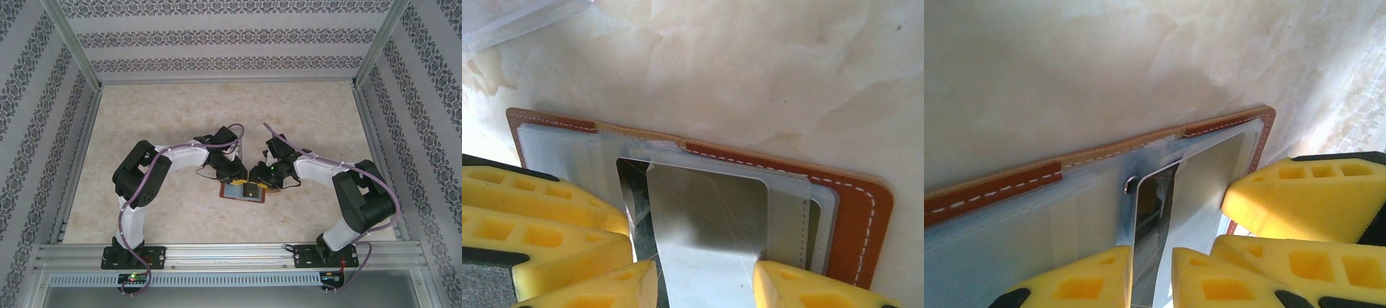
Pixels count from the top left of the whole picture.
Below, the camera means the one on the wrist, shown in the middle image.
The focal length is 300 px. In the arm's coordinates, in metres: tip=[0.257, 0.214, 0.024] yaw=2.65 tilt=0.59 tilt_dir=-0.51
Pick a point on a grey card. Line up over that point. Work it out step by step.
Grey card: at (709, 219)
Spot straight below the gripper: (721, 258)
Error right in the image ≈ -0.004 m
Error up in the image ≈ 0.015 m
Image right, in the arm's axes = (cos(yaw), sin(yaw)) = (cos(2.65), sin(2.65)) = (-0.882, 0.472)
Image up, in the arm's axes = (-sin(yaw), cos(yaw)) = (-0.472, -0.882)
Move = error right × image right + error up × image up = -0.004 × (-0.882, 0.472) + 0.015 × (-0.472, -0.882) = (-0.004, -0.015) m
Goal = tip + move = (0.257, 0.214) + (-0.004, -0.015) = (0.253, 0.199) m
Distance to move = √((-0.004)² + (-0.015)²) = 0.016 m
Lined up already (within 0.02 m)? 0.016 < 0.02, so yes
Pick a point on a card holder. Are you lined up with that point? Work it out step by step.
Card holder: at (858, 226)
Spot straight below the gripper: (721, 258)
Error right in the image ≈ 0.037 m
Error up in the image ≈ 0.024 m
Image right, in the arm's axes = (cos(yaw), sin(yaw)) = (cos(2.65), sin(2.65)) = (-0.882, 0.472)
Image up, in the arm's axes = (-sin(yaw), cos(yaw)) = (-0.472, -0.882)
Move = error right × image right + error up × image up = 0.037 × (-0.882, 0.472) + 0.024 × (-0.472, -0.882) = (-0.044, -0.004) m
Goal = tip + move = (0.257, 0.214) + (-0.044, -0.004) = (0.213, 0.210) m
Distance to move = √((-0.044)² + (-0.004)²) = 0.044 m
Lined up (within 0.02 m)? 0.044 ≥ 0.02, so no
